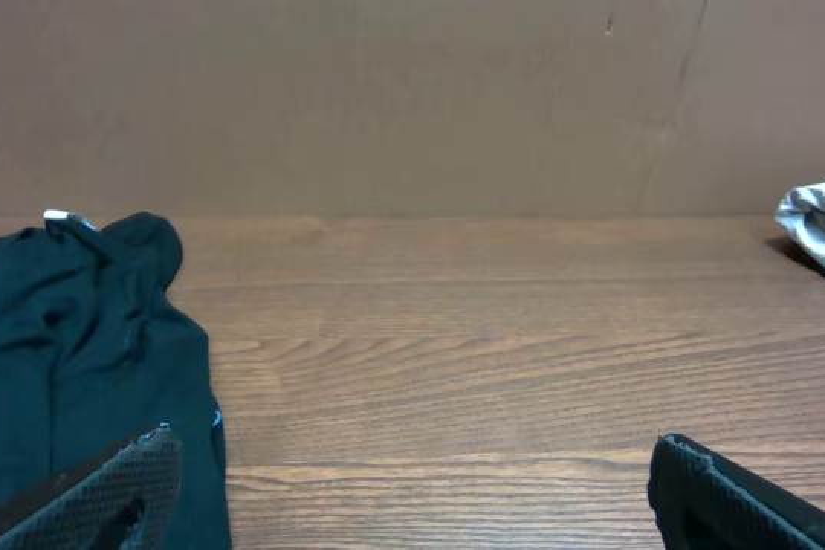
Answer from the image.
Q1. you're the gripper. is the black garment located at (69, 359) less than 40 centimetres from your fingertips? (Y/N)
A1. Y.

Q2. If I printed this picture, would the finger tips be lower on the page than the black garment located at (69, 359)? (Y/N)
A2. Y.

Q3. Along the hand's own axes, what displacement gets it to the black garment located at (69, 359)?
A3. 22.0 centimetres left; 11.1 centimetres down; 18.3 centimetres forward.

